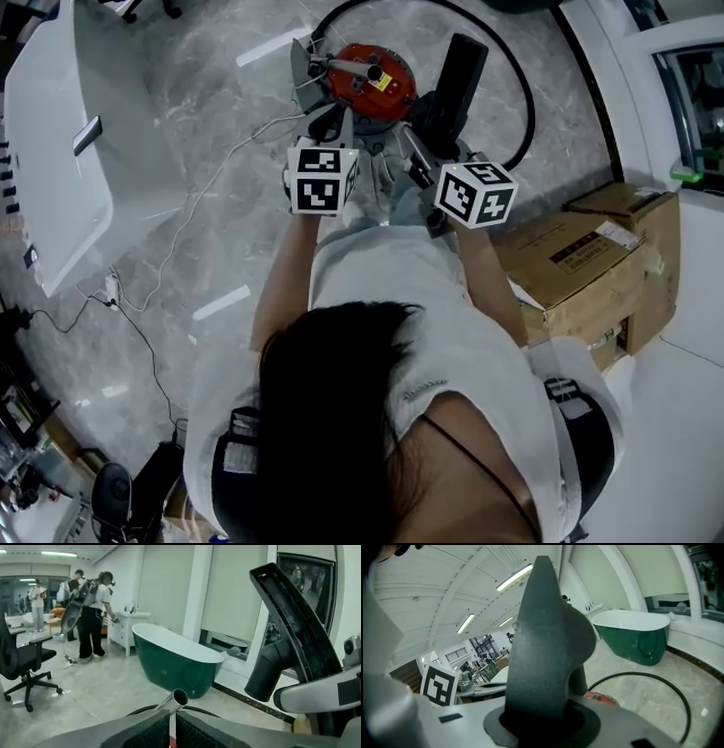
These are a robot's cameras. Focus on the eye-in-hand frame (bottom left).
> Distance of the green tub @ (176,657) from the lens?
128.5cm
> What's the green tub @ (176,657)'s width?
101.0cm
